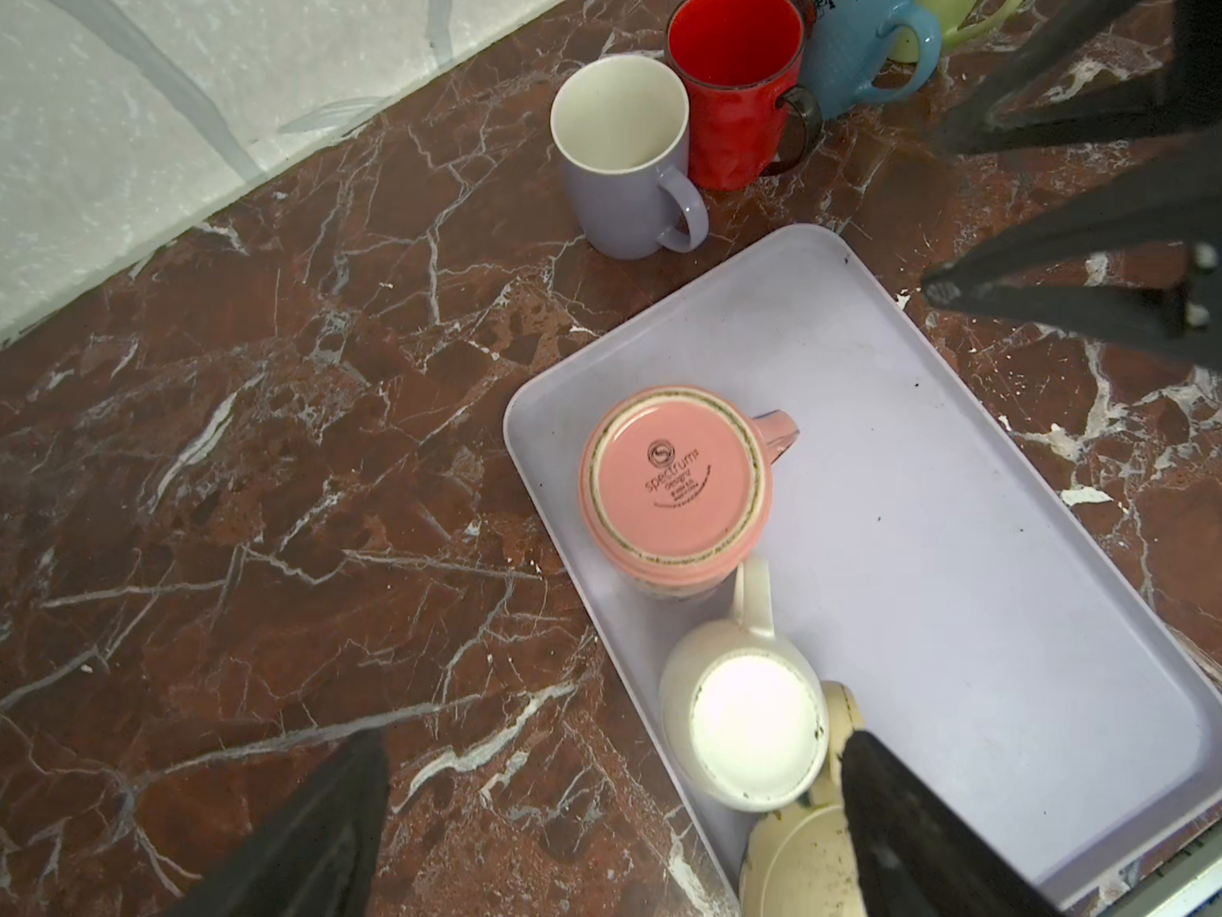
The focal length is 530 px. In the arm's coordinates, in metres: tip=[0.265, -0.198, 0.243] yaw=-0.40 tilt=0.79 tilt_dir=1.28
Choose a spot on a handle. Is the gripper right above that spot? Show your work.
Handle: at (671, 180)
Going straight down, the gripper lands at: (655, 687)
Gap right in the image ≈ 0.020 m
Gap up in the image ≈ 0.273 m
Image right, in the arm's axes = (cos(yaw), sin(yaw)) = (cos(-0.40), sin(-0.40)) = (0.921, -0.389)
Image up, in the arm's axes = (-sin(yaw), cos(yaw)) = (0.389, 0.921)
Move = gap right * image right + gap up * image up = 0.020 * (0.921, -0.389) + 0.273 * (0.389, 0.921) = (0.125, 0.244) m
Target = tip + move = (0.265, -0.198) + (0.125, 0.244) = (0.390, 0.046) m
Length of the move = sqrt(0.125^2 + 0.244^2) = 0.274 m
Lined up (within 0.02 m)? 0.274 >= 0.02, so no
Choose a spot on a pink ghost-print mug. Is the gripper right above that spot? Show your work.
Pink ghost-print mug: at (677, 478)
Going straight down, the gripper lands at: (655, 687)
Gap right in the image ≈ 0.016 m
Gap up in the image ≈ 0.086 m
Image right, in the arm's axes = (cos(yaw), sin(yaw)) = (cos(-0.40), sin(-0.40)) = (0.921, -0.389)
Image up, in the arm's axes = (-sin(yaw), cos(yaw)) = (0.389, 0.921)
Move = gap right * image right + gap up * image up = 0.016 * (0.921, -0.389) + 0.086 * (0.389, 0.921) = (0.048, 0.073) m
Target = tip + move = (0.265, -0.198) + (0.048, 0.073) = (0.313, -0.125) m
Length of the move = sqrt(0.048^2 + 0.073^2) = 0.087 m
Lined up (within 0.02 m)? 0.087 >= 0.02, so no
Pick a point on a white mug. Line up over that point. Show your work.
White mug: at (739, 686)
Going straight down, the gripper lands at: (655, 687)
Gap right in the image ≈ 0.038 m
Gap up in the image ≈ 0.005 m
Image right, in the arm's axes = (cos(yaw), sin(yaw)) = (cos(-0.40), sin(-0.40)) = (0.921, -0.389)
Image up, in the arm's axes = (-sin(yaw), cos(yaw)) = (0.389, 0.921)
Move = gap right * image right + gap up * image up = 0.038 * (0.921, -0.389) + 0.005 * (0.389, 0.921) = (0.037, -0.010) m
Target = tip + move = (0.265, -0.198) + (0.037, -0.010) = (0.302, -0.208) m
Length of the move = sqrt(0.037^2 + (-0.010)^2) = 0.038 m
Lined up to begin with (within 0.02 m)? 0.038 >= 0.02, so no
